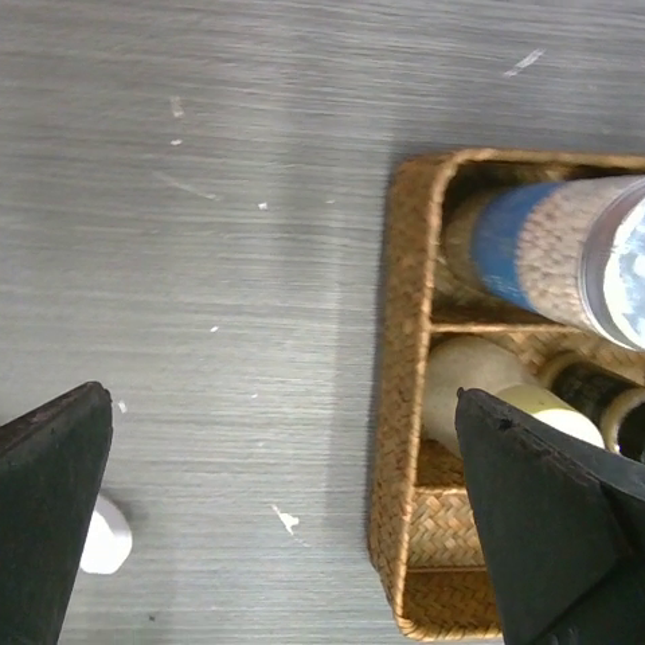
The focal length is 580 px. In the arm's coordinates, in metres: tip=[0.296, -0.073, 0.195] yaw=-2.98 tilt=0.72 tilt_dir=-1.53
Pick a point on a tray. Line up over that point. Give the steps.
Tray: at (427, 561)
Spot straight below the gripper: (254, 307)
Gap right in the picture ≈ 0.108 m
Gap up in the picture ≈ -0.165 m
Picture right, in the arm's axes = (cos(yaw), sin(yaw)) = (cos(-2.98), sin(-2.98)) = (-0.987, -0.161)
Picture up, in the arm's axes = (-sin(yaw), cos(yaw)) = (0.161, -0.987)
Move = gap right × picture right + gap up × picture up = 0.108 × (-0.987, -0.161) + (-0.165) × (0.161, -0.987) = (-0.133, 0.145) m
New position = tip + move = (0.296, -0.073) + (-0.133, 0.145) = (0.163, 0.072) m
Distance to move = √((-0.133)² + 0.145²) = 0.197 m
Already lined up (within 0.02 m)? 0.197 ≥ 0.02, so no
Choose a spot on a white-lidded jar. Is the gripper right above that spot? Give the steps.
White-lidded jar: at (629, 254)
Spot straight below the gripper: (254, 307)
Gap right in the picture ≈ 0.111 m
Gap up in the picture ≈ 0.035 m
Picture right, in the arm's axes = (cos(yaw), sin(yaw)) = (cos(-2.98), sin(-2.98)) = (-0.987, -0.161)
Picture up, in the arm's axes = (-sin(yaw), cos(yaw)) = (0.161, -0.987)
Move = gap right × picture right + gap up × picture up = 0.111 × (-0.987, -0.161) + 0.035 × (0.161, -0.987) = (-0.104, -0.052) m
New position = tip + move = (0.296, -0.073) + (-0.104, -0.052) = (0.192, -0.125) m
Distance to move = √((-0.104)² + (-0.052)²) = 0.116 m
Lined up (within 0.02 m)? 0.116 ≥ 0.02, so no
